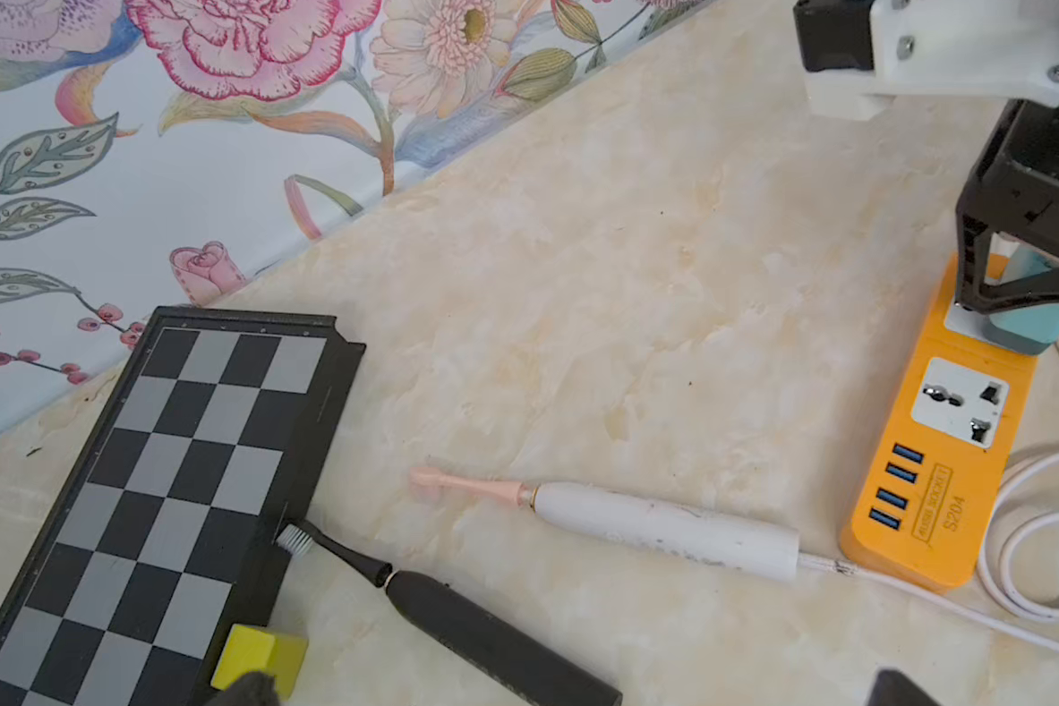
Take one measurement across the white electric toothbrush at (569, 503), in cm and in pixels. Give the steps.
True size ≈ 21.3 cm
Opposite edges: (414, 468), (798, 557)
Size in the image = √((798 - 414)² + (557 - 468)²) = 394 px
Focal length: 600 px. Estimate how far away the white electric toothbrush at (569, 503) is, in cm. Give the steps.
Distance = focal length × true size / size in the image = 600 × 21.3 / 394 = 32.4 cm
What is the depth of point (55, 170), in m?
0.388
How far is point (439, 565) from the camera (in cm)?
34.0
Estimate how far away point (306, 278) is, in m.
0.464
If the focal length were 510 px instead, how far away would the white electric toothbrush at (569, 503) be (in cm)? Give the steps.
Distance = focal length × true size / size in the image = 510 × 21.3 / 394 = 27.6 cm
